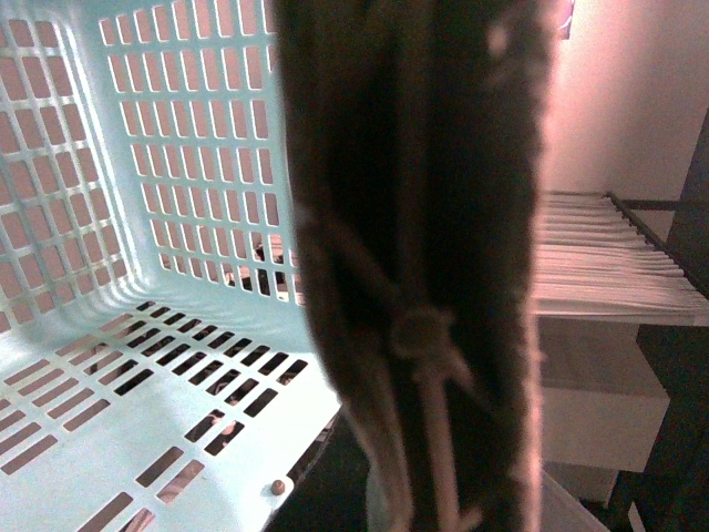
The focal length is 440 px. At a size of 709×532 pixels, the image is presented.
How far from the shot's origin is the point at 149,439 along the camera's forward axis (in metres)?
0.227

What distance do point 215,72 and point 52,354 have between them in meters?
0.210

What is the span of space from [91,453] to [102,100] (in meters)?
0.224

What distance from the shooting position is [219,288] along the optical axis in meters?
0.326

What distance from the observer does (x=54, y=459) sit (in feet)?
0.721

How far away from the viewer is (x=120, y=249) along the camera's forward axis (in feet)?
1.104

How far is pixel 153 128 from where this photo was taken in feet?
0.995

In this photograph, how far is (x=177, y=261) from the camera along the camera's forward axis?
34.4cm

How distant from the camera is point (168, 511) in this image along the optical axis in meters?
0.192

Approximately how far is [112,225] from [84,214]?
2.1 cm

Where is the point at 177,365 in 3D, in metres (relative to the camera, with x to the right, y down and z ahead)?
(-0.110, 0.058, 0.274)

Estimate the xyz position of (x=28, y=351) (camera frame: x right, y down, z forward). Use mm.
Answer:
(-211, 52, 284)

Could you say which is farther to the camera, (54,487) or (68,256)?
(68,256)

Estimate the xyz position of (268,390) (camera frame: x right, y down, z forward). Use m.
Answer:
(-0.050, 0.069, 0.257)

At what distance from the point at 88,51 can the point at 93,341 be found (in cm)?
19.0

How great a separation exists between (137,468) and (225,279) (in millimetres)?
142

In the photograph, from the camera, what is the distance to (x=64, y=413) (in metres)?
0.244

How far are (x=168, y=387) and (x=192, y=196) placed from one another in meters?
0.128

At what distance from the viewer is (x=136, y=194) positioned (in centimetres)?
32.7
